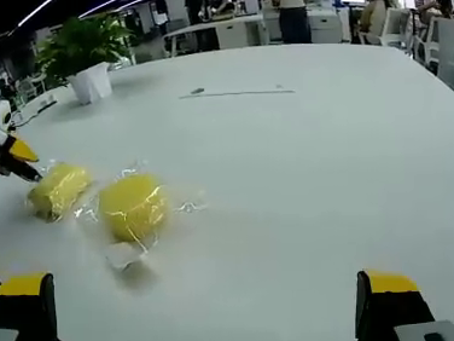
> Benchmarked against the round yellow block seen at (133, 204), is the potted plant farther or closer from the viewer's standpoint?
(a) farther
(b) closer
(a) farther
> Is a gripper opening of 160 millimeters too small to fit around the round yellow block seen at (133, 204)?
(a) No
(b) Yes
(a) No
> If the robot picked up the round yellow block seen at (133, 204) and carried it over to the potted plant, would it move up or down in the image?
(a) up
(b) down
(a) up
